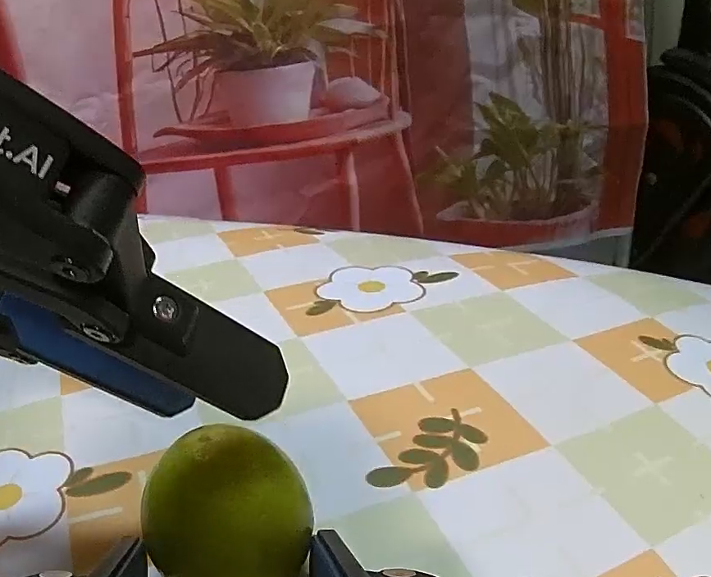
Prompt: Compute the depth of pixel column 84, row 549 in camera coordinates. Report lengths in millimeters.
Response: 164 millimeters.

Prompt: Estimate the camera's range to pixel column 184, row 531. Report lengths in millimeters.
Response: 117 millimeters.

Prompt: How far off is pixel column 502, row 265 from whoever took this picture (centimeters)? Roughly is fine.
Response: 34 centimeters.

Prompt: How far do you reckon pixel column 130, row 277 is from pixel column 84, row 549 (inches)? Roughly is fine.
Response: 5 inches.

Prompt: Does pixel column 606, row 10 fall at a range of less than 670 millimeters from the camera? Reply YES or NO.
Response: NO.

